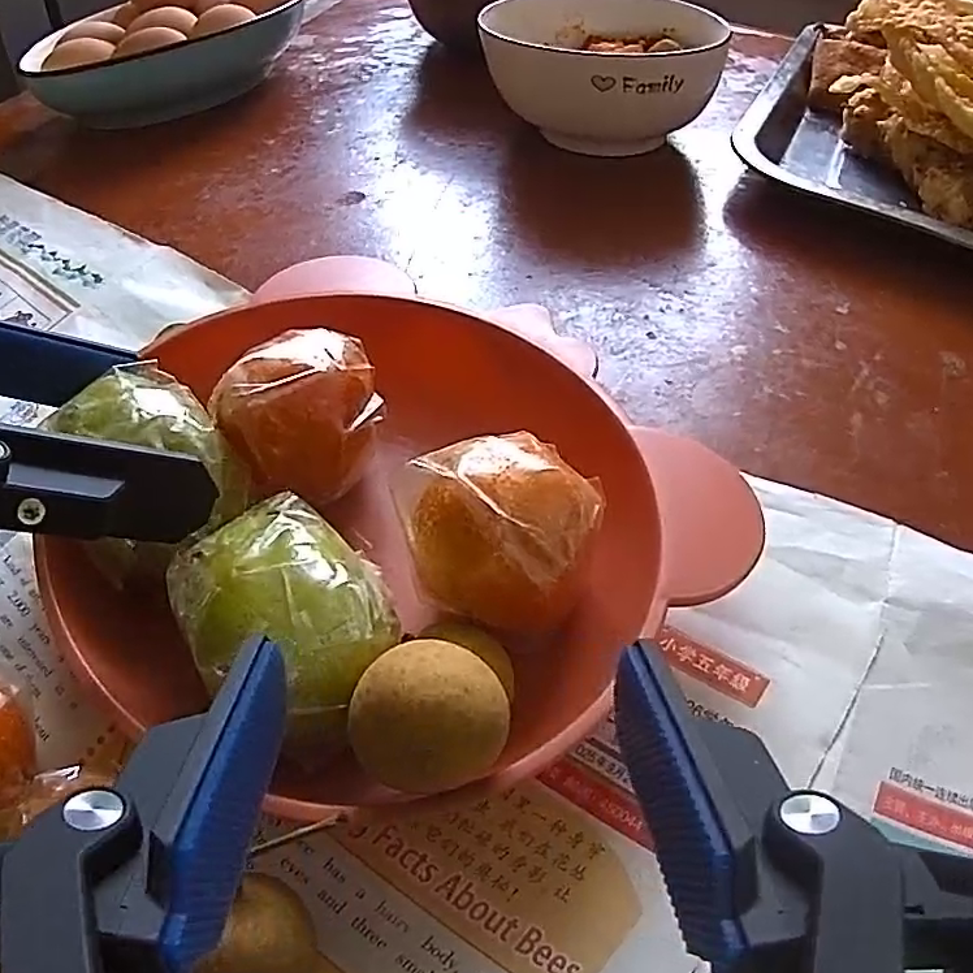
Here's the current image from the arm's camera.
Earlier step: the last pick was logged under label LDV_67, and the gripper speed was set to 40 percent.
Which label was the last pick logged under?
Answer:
The last pick was logged under label LDV_67.
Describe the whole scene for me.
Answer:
Gripper jaws reach toward a pinkish-red dish holding plastic-wrapped green and orange fruit and small round brown fruit. The dish sits on printed sheets on a reddish-brown table. Behind it are a bowl of eggs, a white bowl with some food in it, and a metal tray of golden-brown food.
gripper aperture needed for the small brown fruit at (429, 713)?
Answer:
2.6 cm.
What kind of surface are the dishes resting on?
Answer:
They are on a shiny reddish-brown tabletop that is partly covered with printed paper.
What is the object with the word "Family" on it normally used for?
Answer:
It is a bowl, normally used for holding or serving food.
